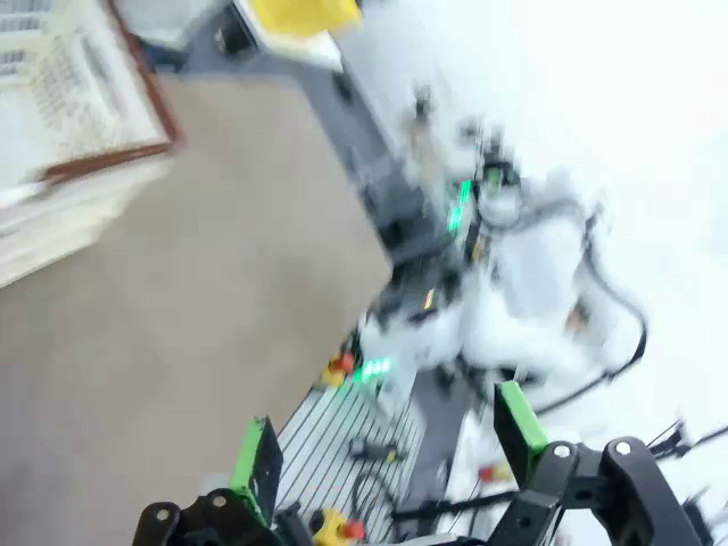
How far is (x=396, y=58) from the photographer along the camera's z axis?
383.6 cm

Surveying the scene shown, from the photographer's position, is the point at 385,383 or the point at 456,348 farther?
the point at 385,383

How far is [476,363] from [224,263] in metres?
0.582

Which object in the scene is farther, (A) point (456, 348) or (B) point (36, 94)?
(A) point (456, 348)

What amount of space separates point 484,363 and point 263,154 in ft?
2.134

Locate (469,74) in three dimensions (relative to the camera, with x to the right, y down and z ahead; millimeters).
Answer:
(1049, -2051, 3679)

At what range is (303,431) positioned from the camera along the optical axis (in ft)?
2.621

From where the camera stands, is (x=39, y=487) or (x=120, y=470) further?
(x=120, y=470)

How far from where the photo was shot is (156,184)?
52.8cm

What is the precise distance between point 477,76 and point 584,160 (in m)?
1.374

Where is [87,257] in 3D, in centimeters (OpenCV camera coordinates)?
(-32.1, -2.6, 40.2)

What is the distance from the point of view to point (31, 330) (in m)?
0.315

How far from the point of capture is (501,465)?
3.734 ft

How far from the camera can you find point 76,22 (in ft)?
0.954

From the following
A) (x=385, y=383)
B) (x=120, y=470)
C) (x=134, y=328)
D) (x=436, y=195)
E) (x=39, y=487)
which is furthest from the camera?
(x=436, y=195)

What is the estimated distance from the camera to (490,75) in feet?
11.827

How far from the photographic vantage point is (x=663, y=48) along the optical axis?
272.4cm

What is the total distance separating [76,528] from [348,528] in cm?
52.1

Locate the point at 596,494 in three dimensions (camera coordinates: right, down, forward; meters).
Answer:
(0.058, 0.054, 0.082)

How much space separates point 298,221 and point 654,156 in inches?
160.94

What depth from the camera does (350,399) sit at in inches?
38.75

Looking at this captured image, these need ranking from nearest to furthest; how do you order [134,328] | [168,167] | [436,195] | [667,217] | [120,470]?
[120,470] → [134,328] → [168,167] → [436,195] → [667,217]

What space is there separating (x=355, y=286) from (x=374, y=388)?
293mm
